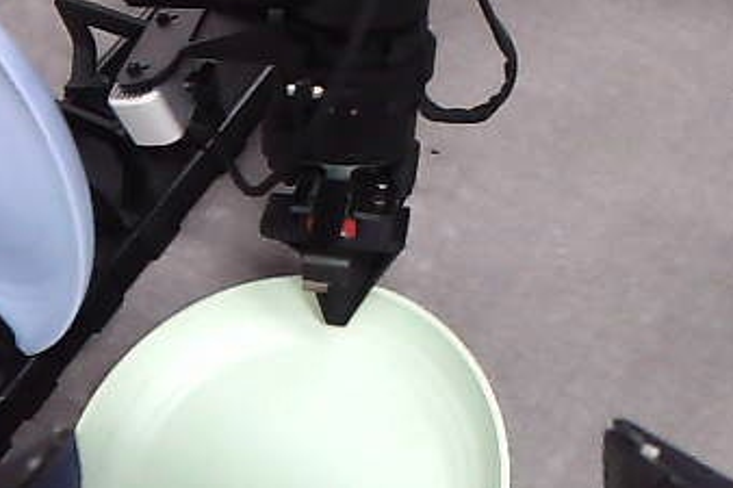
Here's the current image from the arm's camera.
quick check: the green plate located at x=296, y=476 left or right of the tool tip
In this image, the green plate located at x=296, y=476 sits on the gripper's left.
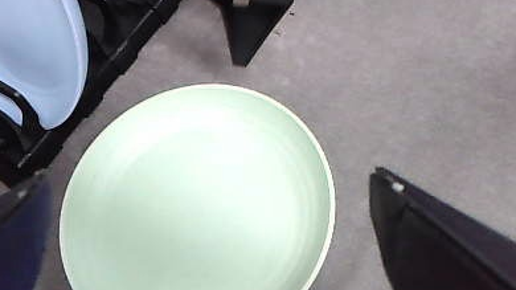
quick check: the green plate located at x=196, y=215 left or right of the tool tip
In this image, the green plate located at x=196, y=215 sits on the gripper's left.
